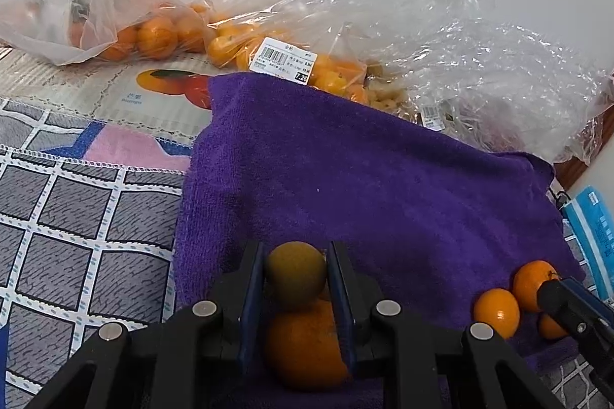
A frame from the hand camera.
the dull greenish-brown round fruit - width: 22 mm
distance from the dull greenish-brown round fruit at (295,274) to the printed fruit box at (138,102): 176 mm
